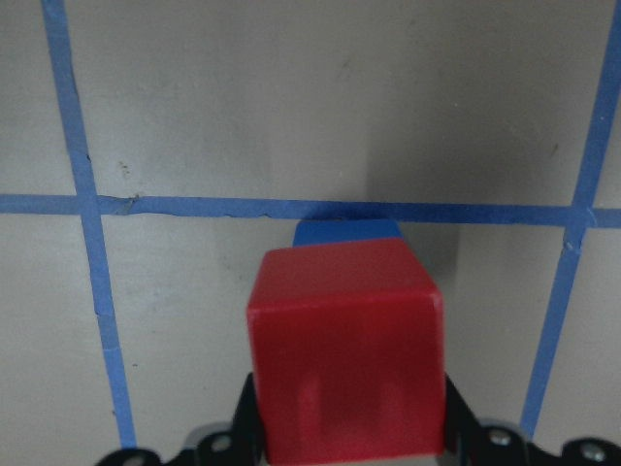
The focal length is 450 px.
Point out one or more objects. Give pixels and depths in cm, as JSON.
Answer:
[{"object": "blue block", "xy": [347, 231], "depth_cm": 20.4}, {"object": "red block", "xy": [344, 349], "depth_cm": 11.8}]

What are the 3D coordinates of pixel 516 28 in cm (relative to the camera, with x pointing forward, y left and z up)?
(18.7, -8.5, 8.6)

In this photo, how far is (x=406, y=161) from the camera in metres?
0.208

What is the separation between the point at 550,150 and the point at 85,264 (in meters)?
0.234

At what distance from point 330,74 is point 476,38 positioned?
6.3 centimetres

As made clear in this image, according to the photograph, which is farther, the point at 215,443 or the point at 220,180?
the point at 220,180

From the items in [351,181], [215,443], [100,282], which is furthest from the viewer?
[100,282]

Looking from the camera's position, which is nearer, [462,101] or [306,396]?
[306,396]

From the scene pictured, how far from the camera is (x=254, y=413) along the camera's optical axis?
12.7cm

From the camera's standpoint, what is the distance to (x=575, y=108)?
0.197 meters

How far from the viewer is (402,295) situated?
11.7 cm

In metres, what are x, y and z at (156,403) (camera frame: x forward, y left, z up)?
(0.266, 0.092, -0.100)

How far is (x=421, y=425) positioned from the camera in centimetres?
12.3

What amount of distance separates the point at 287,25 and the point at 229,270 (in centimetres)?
11.9

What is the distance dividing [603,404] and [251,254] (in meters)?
0.217

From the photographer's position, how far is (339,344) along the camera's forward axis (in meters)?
0.118

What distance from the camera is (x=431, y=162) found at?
0.683 feet

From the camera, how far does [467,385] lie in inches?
9.98
